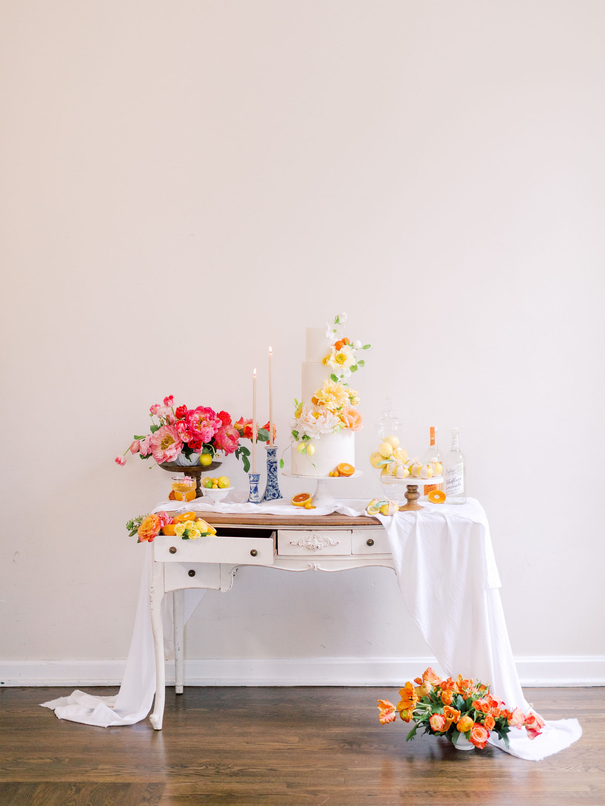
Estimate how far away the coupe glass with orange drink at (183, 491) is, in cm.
231.2
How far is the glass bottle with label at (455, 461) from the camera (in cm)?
229.7
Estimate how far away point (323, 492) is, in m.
2.277
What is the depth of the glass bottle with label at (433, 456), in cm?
231.1
